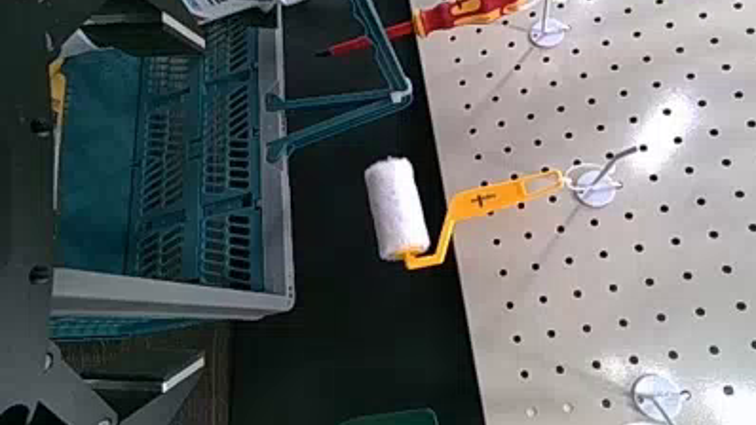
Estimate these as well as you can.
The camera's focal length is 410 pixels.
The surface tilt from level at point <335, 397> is 0 deg.
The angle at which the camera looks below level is 66 deg.
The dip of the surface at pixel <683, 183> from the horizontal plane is 2 deg.
